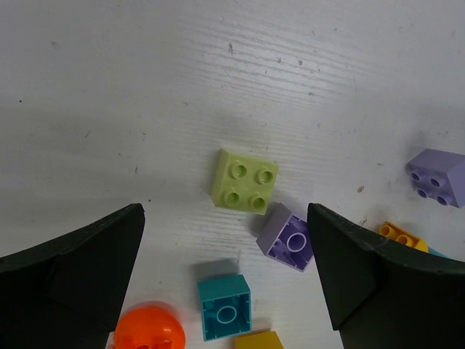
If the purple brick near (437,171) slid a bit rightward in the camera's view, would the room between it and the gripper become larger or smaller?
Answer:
Larger
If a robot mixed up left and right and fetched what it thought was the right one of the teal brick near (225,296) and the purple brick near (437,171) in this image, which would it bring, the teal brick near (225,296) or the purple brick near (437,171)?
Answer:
The teal brick
